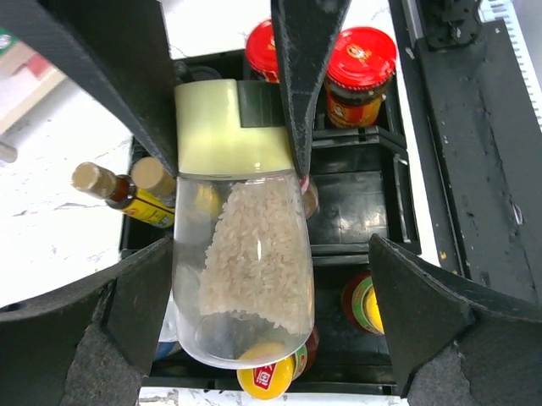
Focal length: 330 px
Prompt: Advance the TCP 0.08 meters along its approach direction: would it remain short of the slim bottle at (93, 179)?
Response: Yes

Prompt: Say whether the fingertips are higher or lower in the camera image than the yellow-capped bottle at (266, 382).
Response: Higher

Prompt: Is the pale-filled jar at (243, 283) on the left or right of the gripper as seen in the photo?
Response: Left

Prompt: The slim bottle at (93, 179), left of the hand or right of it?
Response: Left

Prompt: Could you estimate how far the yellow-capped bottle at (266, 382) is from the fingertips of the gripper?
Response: 0.092 meters

